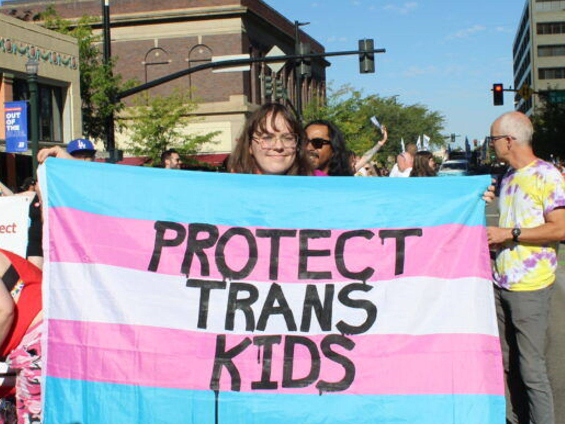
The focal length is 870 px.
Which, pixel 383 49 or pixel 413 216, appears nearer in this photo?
pixel 413 216

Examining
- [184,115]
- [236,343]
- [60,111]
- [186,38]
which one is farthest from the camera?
[186,38]

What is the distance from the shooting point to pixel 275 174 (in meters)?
3.85

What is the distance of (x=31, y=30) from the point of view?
29717 mm

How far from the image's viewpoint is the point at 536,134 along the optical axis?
67.9m

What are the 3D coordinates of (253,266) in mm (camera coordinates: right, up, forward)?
(-121, -225, 3625)

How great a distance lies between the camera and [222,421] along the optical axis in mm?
3539

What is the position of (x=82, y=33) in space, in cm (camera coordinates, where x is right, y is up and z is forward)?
(-926, 827, 4032)

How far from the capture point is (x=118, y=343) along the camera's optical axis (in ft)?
12.0

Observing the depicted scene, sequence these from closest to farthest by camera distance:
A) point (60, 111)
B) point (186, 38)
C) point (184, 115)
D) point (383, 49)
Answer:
point (383, 49) < point (60, 111) < point (184, 115) < point (186, 38)

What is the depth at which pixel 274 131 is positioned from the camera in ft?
12.8

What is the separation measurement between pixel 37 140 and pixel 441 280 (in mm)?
23596

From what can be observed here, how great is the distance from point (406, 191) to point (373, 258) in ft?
1.07

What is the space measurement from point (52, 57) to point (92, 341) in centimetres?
2896

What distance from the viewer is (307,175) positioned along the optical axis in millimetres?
4055

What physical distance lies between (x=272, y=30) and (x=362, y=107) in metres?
12.7

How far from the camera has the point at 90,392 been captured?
366 centimetres

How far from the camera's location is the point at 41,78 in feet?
99.5

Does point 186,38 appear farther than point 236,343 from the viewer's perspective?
Yes

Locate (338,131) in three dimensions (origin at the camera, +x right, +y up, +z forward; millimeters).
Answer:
(389, 557, 5964)

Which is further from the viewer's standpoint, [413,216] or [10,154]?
[10,154]

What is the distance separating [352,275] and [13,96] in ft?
88.2

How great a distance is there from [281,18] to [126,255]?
6058 centimetres
